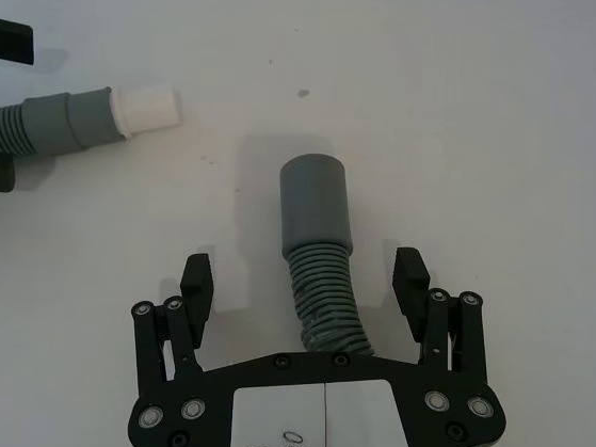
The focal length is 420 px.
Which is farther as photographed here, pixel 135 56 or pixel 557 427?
pixel 135 56

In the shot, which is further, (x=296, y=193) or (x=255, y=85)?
(x=255, y=85)

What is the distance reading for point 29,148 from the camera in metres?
0.177

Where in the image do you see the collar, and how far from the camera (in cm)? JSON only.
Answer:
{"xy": [83, 121], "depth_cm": 17.6}

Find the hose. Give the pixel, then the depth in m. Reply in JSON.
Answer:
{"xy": [322, 297], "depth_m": 0.145}

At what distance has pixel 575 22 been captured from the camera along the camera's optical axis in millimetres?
220

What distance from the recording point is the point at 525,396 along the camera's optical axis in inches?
5.91

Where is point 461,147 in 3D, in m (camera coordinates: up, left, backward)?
(0.034, -0.074, -0.191)

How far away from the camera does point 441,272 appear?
0.550ft

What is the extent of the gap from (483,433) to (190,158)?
15.2cm

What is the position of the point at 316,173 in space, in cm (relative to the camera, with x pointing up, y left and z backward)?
(1.8, -0.7, -15.3)

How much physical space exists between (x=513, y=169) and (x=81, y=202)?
191 mm

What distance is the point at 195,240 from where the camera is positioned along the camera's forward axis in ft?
0.571

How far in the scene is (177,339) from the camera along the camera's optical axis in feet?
0.452

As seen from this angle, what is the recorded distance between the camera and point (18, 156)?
0.180 m

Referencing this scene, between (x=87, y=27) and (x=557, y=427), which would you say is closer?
(x=557, y=427)

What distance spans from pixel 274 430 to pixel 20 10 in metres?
0.259

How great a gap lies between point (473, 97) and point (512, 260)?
0.268 ft

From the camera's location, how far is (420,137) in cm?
19.3
